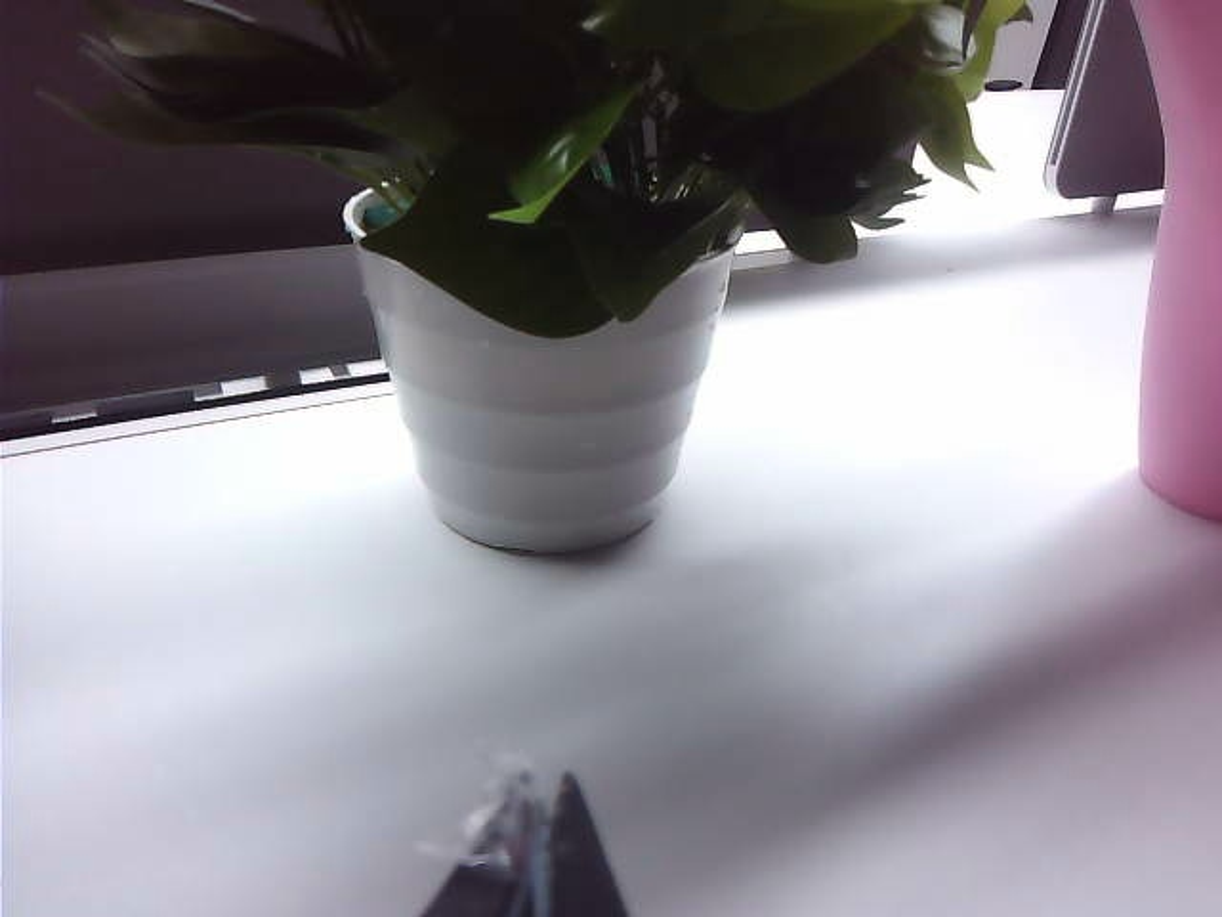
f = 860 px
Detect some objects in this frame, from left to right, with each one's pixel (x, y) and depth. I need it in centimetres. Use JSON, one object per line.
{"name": "potted green plant", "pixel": [547, 224], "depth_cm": 23.4}
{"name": "dark flat panel device", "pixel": [1108, 138], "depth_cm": 87.9}

